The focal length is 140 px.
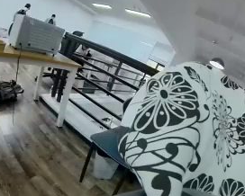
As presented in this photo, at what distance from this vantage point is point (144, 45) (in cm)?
563.2

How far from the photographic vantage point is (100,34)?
6.364 metres

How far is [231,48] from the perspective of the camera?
3823 mm

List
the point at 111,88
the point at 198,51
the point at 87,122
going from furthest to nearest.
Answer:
the point at 198,51 > the point at 111,88 > the point at 87,122

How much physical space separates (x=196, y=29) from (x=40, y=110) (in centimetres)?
522.6

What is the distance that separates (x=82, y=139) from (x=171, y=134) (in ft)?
5.229

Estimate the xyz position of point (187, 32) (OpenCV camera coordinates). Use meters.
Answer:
(2.074, -2.346, 4.200)

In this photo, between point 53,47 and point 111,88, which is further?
point 111,88

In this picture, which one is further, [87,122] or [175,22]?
[175,22]

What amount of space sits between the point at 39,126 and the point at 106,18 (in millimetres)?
6248

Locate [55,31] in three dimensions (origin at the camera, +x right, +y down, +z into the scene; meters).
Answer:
(-0.637, -0.620, 1.239)

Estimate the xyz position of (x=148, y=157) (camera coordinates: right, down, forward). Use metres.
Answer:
(0.017, 0.044, 0.093)

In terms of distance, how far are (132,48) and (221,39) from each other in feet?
11.721

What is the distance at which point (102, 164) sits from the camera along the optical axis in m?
1.068

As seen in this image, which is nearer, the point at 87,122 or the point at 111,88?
the point at 87,122

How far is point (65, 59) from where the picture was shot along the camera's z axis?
56.56 inches

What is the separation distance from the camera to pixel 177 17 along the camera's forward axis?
3.356 meters

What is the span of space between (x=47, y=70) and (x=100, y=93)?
122.9 centimetres

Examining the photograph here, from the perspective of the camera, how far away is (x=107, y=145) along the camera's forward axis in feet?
3.051

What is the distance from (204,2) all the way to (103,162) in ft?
14.996

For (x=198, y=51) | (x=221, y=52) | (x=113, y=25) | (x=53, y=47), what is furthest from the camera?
(x=113, y=25)

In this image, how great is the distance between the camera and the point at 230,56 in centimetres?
413.0

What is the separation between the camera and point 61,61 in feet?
4.244
